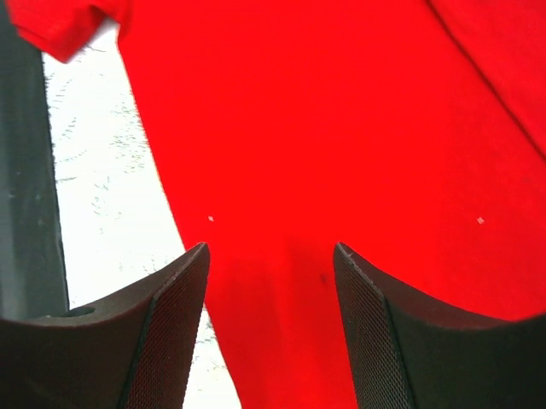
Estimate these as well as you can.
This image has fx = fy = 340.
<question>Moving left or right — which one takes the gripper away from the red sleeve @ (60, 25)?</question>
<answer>right</answer>
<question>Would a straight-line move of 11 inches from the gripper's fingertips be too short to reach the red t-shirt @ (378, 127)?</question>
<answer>no</answer>
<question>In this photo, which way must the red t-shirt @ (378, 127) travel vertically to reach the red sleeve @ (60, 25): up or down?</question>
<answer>up</answer>
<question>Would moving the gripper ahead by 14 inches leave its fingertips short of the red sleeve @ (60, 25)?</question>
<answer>no</answer>
